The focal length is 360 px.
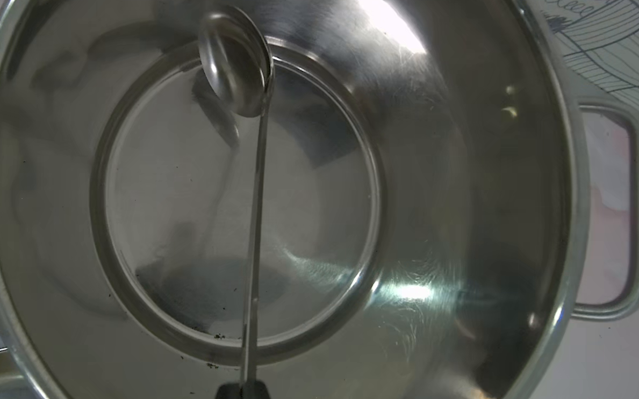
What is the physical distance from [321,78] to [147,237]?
0.197 metres

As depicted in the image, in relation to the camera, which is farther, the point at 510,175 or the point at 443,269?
the point at 443,269

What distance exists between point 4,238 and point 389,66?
254 mm

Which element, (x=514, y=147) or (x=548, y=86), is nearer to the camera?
(x=548, y=86)

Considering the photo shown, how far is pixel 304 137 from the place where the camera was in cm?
32.8

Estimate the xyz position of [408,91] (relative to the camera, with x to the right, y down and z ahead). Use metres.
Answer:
(0.059, -0.072, 0.278)

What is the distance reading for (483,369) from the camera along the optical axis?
0.639 ft

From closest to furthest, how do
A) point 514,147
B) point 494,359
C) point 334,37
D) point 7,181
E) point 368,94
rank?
point 7,181
point 494,359
point 514,147
point 334,37
point 368,94

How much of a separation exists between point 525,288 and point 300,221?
0.167m

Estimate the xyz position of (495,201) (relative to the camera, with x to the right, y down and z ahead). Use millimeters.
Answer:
(96, 1, 235)

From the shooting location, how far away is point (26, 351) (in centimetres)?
10.8

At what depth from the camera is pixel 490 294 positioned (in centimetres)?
22.1

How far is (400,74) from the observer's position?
0.901ft

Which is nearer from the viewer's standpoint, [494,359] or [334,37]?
[494,359]

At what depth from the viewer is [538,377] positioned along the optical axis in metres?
0.182

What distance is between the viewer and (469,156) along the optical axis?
0.824ft

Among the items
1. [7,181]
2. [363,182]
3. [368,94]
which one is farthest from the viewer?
[363,182]

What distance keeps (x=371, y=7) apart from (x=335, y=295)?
0.210 meters

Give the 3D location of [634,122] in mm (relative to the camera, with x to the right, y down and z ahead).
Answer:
(141, -34, 205)

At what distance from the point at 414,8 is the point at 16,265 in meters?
0.243

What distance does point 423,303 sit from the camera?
26.1 centimetres

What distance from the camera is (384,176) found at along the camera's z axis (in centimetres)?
33.9

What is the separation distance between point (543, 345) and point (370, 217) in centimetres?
17.1
